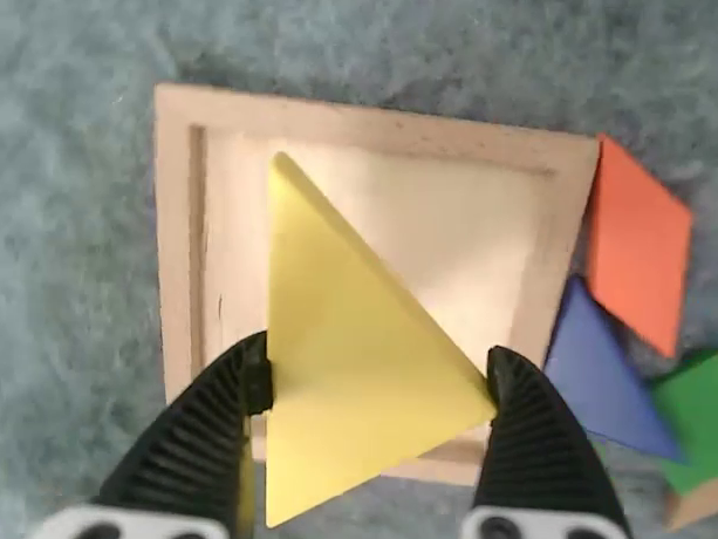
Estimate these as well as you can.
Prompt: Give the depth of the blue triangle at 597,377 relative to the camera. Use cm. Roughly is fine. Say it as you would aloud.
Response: Sixteen centimetres

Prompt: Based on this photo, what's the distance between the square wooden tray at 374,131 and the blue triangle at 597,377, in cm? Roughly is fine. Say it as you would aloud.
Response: Ten centimetres

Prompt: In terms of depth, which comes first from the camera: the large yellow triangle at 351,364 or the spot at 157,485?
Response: The spot at 157,485

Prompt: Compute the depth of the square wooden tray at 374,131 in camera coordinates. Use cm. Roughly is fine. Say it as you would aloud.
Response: Fourteen centimetres

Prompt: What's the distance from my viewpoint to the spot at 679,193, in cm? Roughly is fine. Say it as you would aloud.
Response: Fifteen centimetres

